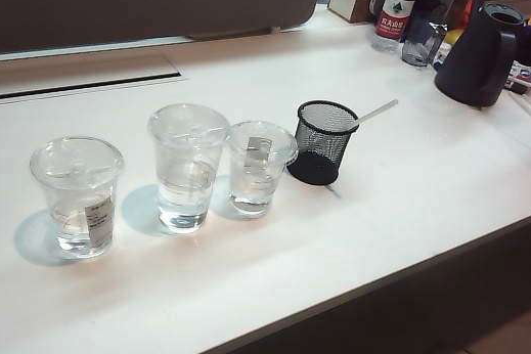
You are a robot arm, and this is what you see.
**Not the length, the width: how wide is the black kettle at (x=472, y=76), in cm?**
Around 11.5 cm, I'd say.

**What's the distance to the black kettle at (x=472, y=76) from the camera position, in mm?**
Maybe 970 mm.

